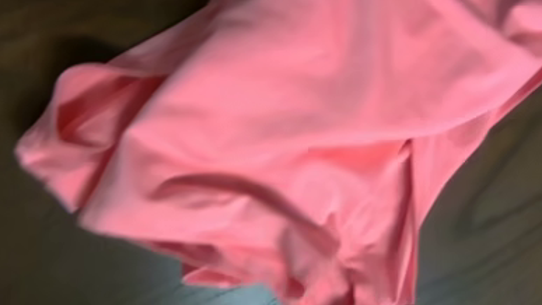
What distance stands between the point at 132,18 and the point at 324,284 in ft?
0.65

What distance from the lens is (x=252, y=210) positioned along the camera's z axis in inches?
10.17

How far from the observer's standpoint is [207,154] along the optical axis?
25.1 centimetres

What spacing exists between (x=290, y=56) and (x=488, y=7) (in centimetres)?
13.3

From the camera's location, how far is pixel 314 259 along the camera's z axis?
0.27 metres

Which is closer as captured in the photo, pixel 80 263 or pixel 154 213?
pixel 154 213

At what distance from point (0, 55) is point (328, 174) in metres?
0.19

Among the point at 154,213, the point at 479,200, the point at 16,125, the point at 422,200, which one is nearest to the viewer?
the point at 154,213

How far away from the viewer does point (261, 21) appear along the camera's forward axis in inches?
10.00

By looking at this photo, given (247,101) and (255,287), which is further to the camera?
(255,287)

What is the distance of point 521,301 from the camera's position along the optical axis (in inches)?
13.29

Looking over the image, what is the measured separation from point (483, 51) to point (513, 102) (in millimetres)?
62

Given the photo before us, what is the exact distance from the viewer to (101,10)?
0.887 ft

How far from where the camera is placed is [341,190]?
275 millimetres

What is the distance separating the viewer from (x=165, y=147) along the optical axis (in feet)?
0.81

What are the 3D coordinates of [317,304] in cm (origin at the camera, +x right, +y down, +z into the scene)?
(3.0, 9.7, 28.7)

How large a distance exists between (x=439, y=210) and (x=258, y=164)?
0.473 feet

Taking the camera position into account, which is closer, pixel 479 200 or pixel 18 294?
pixel 18 294

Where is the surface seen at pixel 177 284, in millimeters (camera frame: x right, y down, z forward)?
(-59, 84, 291)

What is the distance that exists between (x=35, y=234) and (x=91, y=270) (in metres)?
0.04

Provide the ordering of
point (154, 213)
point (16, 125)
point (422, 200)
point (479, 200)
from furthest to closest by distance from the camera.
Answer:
1. point (479, 200)
2. point (422, 200)
3. point (16, 125)
4. point (154, 213)

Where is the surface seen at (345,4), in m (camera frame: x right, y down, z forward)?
(0.043, -0.085, 0.263)

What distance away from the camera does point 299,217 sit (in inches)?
10.65
